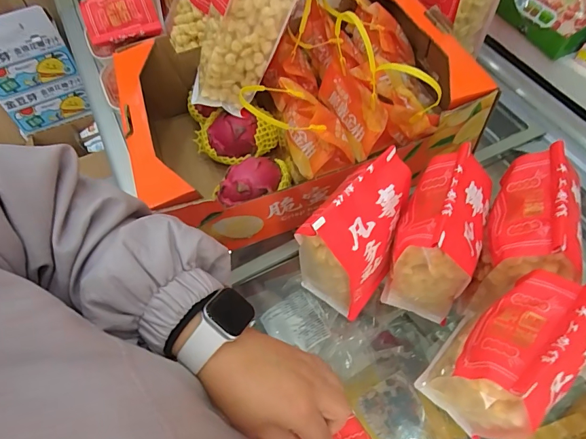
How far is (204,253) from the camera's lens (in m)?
0.333

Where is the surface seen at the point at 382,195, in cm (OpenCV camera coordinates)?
(10.4, -2.8, 45.9)

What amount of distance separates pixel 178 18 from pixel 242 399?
72.7 cm

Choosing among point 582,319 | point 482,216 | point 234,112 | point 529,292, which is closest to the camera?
point 582,319

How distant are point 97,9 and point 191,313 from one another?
2.556ft

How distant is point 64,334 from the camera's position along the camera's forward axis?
211 mm

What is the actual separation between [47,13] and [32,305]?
55.61 inches

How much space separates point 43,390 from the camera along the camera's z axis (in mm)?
184

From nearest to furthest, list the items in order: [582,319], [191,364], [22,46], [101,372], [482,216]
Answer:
[101,372]
[191,364]
[582,319]
[482,216]
[22,46]

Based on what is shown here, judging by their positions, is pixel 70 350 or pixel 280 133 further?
pixel 280 133

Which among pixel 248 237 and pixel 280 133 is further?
pixel 280 133

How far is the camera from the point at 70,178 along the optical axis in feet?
1.030

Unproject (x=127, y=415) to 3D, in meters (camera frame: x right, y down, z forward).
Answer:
(-0.084, 0.099, 0.200)

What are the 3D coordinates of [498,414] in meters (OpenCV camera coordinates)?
(0.202, 0.192, 0.388)

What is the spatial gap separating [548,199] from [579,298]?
11.0 centimetres

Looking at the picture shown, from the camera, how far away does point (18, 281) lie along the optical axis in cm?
21.9

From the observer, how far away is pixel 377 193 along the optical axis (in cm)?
45.7

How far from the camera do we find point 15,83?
4.413ft

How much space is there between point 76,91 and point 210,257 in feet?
4.722

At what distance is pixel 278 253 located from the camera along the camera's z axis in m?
0.639

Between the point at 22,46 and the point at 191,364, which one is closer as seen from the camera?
the point at 191,364

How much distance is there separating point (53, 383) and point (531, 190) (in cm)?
48.4

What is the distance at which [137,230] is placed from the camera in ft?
0.986
